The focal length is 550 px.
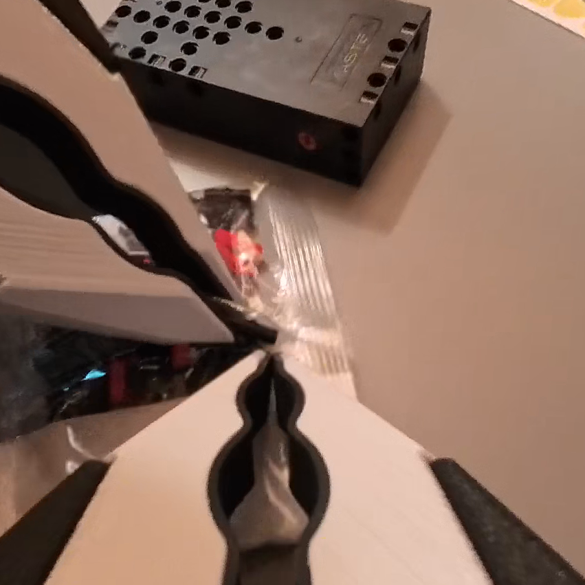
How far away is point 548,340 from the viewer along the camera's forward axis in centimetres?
16.8

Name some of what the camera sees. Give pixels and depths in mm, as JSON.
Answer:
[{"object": "box", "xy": [265, 67], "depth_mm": 201}]

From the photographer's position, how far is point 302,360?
0.169 m

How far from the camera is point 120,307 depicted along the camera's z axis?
5.11 inches

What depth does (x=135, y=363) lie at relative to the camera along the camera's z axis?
16.6 centimetres

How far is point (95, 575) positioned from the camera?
0.068 metres

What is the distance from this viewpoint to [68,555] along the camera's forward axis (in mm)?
71

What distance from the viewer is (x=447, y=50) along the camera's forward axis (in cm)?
23.6

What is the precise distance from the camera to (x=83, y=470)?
89mm
